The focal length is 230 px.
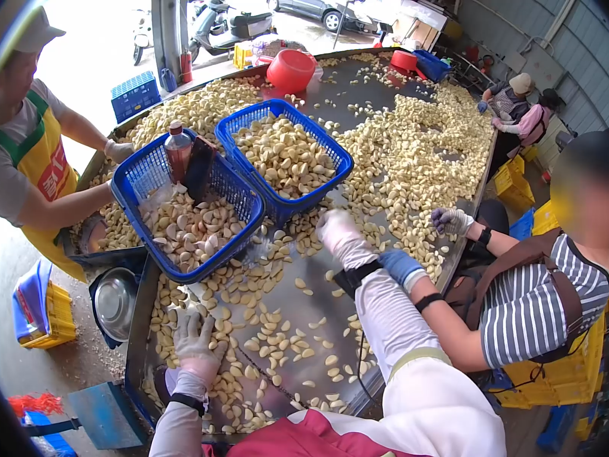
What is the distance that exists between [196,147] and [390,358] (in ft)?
1.885

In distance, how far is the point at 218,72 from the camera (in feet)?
7.715

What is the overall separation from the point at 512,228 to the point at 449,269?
127.4 cm

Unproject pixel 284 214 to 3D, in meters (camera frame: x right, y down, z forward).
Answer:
(-0.050, -0.035, 0.579)

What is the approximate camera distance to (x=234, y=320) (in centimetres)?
48.6

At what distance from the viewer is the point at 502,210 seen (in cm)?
64.8

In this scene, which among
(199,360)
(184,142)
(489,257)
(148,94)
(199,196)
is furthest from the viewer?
(148,94)

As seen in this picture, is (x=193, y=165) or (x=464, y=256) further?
(x=464, y=256)

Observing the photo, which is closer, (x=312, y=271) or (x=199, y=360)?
(x=199, y=360)

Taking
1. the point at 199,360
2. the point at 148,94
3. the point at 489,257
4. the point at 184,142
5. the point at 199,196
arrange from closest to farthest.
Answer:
the point at 199,360 < the point at 184,142 < the point at 199,196 < the point at 489,257 < the point at 148,94

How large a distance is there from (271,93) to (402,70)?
112.9cm

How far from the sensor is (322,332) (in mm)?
655

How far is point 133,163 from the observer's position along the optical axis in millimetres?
423

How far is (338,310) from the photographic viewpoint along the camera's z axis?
2.111 ft

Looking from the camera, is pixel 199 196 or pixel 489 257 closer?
pixel 199 196

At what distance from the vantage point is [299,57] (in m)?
0.832

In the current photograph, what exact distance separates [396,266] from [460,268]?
0.297 m

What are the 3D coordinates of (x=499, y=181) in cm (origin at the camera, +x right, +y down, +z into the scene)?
(236.3, -57.1, 204.9)

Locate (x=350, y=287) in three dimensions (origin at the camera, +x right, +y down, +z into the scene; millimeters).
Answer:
(88, 113, 428)

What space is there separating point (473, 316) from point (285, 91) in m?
1.103

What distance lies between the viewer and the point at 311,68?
0.855 m

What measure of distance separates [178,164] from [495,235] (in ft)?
2.965

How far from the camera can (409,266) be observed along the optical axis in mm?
494
